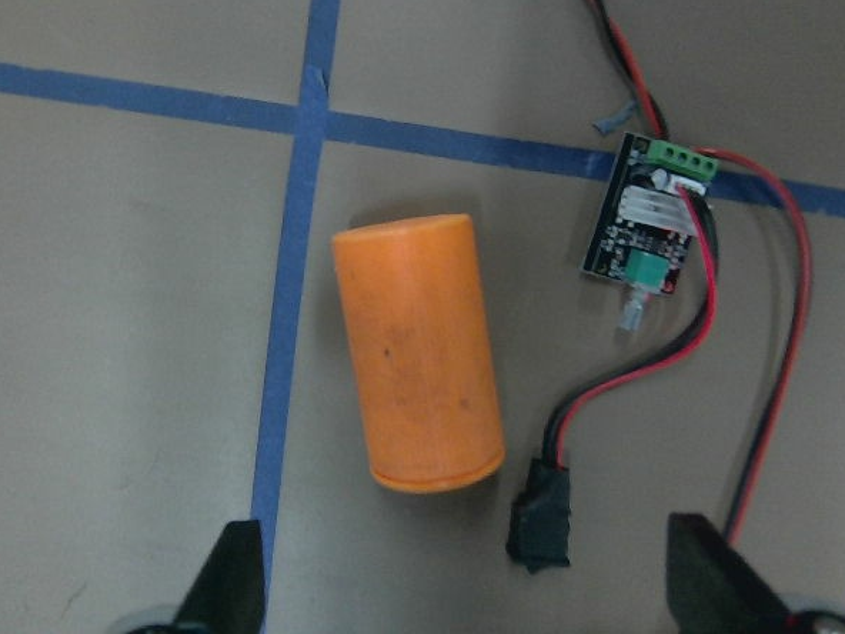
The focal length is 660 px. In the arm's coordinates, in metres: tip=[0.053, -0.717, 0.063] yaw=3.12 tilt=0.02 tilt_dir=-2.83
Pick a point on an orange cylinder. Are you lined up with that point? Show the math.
Orange cylinder: at (408, 273)
Going straight down, the gripper lands at: (446, 465)
Gap right in the image ≈ -0.010 m
Gap up in the image ≈ 0.060 m
Image right, in the arm's axes = (cos(yaw), sin(yaw)) = (cos(3.12), sin(3.12)) = (-1.000, 0.022)
Image up, in the arm's axes = (-sin(yaw), cos(yaw)) = (-0.022, -1.000)
Move = gap right * image right + gap up * image up = -0.010 * (-1.000, 0.022) + 0.060 * (-0.022, -1.000) = (0.009, -0.060) m
New position = tip + move = (0.053, -0.717) + (0.009, -0.060) = (0.062, -0.777) m
Length of the move = sqrt(0.009^2 + (-0.060)^2) = 0.061 m
Lined up (within 0.02 m)? 0.061 >= 0.02, so no
